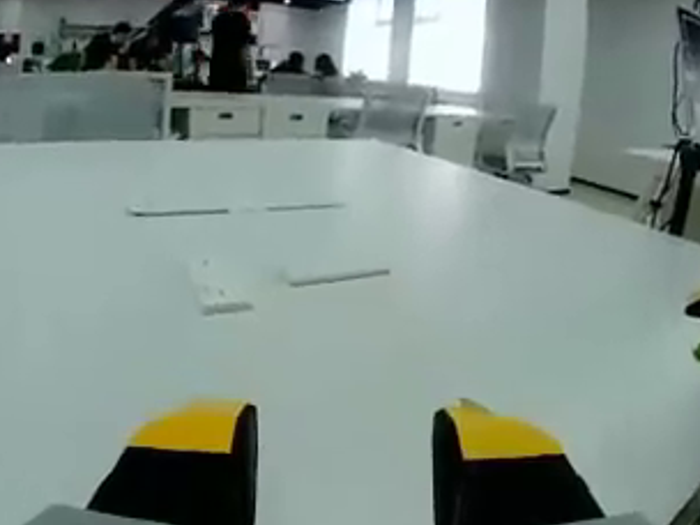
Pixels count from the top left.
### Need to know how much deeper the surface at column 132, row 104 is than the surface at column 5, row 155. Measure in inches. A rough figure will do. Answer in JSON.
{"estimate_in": 16}

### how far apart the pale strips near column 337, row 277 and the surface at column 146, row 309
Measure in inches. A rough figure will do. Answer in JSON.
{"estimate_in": 7}

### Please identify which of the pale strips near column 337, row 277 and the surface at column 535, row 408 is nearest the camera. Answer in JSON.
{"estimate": "surface at column 535, row 408"}

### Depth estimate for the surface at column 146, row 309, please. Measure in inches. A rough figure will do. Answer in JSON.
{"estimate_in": 14}

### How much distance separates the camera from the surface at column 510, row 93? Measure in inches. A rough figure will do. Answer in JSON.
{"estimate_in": 170}

